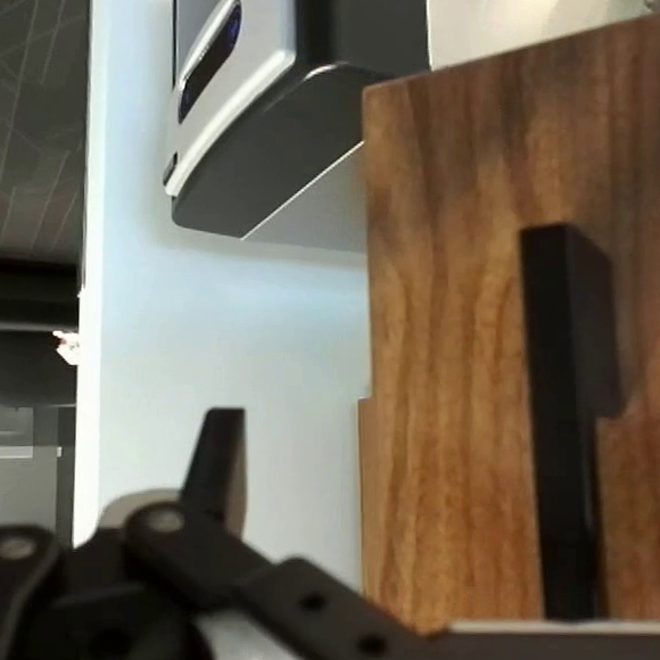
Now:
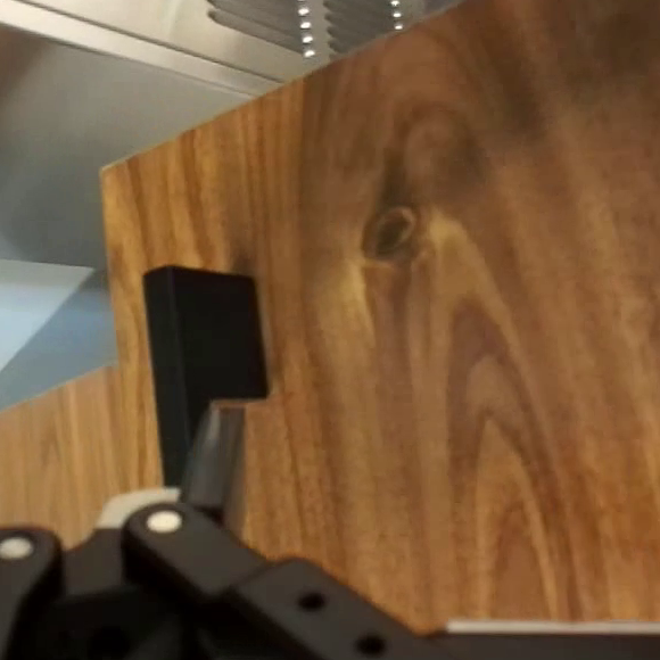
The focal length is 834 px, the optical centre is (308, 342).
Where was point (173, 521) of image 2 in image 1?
on the gripper
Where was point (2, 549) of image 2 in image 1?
on the gripper
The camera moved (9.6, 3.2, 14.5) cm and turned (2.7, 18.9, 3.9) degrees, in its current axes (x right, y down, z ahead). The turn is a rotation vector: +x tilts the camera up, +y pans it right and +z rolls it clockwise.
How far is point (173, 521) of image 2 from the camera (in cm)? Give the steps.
In image 1: it moves with the camera, so can't triangulate
Depth ≈ 11.5 cm
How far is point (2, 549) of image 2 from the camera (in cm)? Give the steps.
In image 1: it moves with the camera, so can't triangulate
Depth ≈ 10.6 cm
